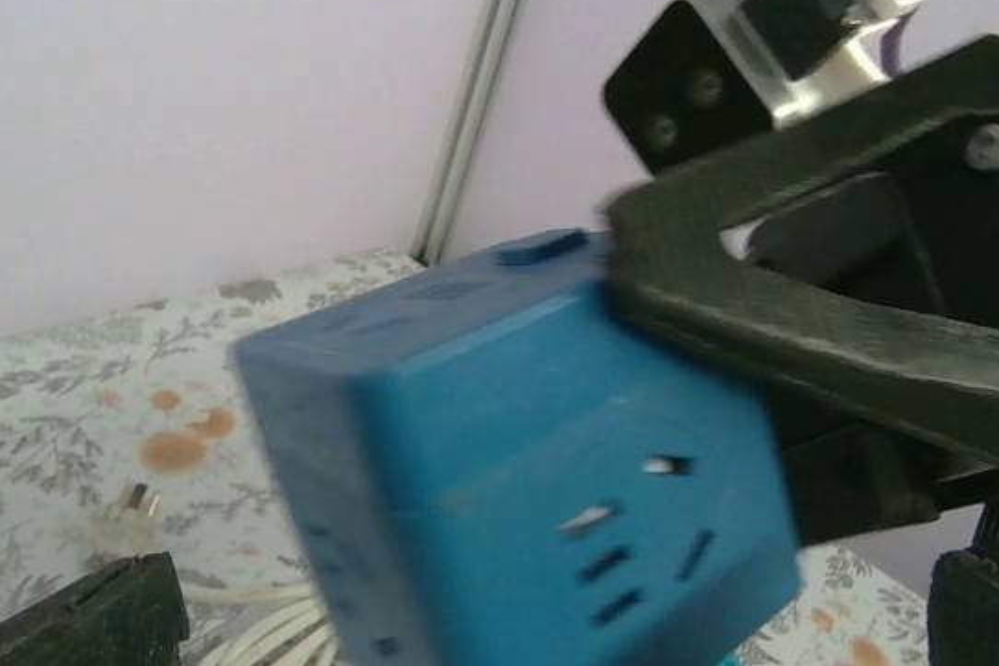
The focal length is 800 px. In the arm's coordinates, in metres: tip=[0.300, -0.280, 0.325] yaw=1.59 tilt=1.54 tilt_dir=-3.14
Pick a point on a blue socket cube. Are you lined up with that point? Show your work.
Blue socket cube: pixel (524, 515)
Spot straight below the gripper: (549, 598)
Error right in the picture ~ -0.006 m
Error up in the picture ~ 0.001 m
Picture right, in the arm's axes = (cos(yaw), sin(yaw)) = (cos(1.59), sin(1.59)) = (-0.019, 1.000)
Picture up, in the arm's axes = (-sin(yaw), cos(yaw)) = (-1.000, -0.019)
Move = error right * picture right + error up * picture up = -0.006 * (-0.019, 1.000) + 0.001 * (-1.000, -0.019) = (-0.001, -0.006) m
Goal = tip + move = (0.300, -0.280) + (-0.001, -0.006) = (0.299, -0.286) m
Length of the move = sqrt((-0.001)**2 + (-0.006)**2) = 0.006 m
Lined up (within 0.02 m)? 0.006 < 0.02, so yes
